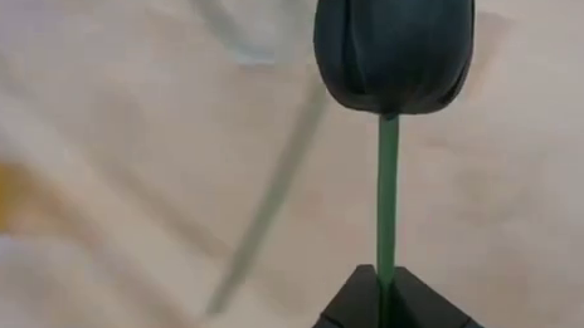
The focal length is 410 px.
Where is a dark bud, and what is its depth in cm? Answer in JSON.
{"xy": [394, 27], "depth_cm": 7.8}
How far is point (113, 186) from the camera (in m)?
0.28
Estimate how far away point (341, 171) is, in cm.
22.2
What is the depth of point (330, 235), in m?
0.22
